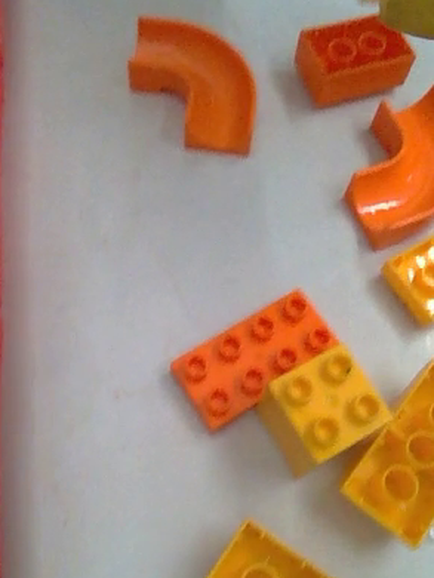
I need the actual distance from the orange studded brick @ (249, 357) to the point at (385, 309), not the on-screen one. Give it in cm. 6.7 cm or so.
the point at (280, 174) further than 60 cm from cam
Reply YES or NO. NO
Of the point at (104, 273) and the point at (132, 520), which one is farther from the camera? It would be the point at (104, 273).
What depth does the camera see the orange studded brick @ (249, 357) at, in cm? Roughly 23.0 cm.
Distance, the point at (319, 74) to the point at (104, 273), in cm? I get 14.0 cm.
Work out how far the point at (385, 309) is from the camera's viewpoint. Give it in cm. Estimated at 25.4 cm.
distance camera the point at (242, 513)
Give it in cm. Roughly 21.2 cm from the viewpoint.
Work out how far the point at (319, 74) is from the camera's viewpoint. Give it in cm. 28.8 cm.
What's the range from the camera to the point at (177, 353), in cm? Around 23.9 cm.
